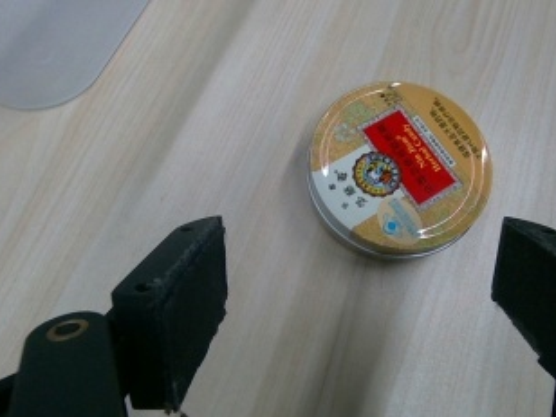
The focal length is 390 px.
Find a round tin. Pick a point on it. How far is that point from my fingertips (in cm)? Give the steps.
Where the fingertips would meet: pixel (360, 242), depth ≈ 11.4 cm
Round tin: pixel (399, 166), depth ≈ 14.7 cm
Forward = object depth - fingertip depth = 14.7 - 11.4 = 3.3 cm
Right of the fingertips ≈ 1.8 cm
Down from the fingertips ≈ -2.6 cm
Straight-line distance = √(forward² + right² + down²) = √(3.3² + 1.8² + (-2.6)²) = 4.6 cm
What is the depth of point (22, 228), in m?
0.153
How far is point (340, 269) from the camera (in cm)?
15.8
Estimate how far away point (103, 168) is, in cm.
16.3
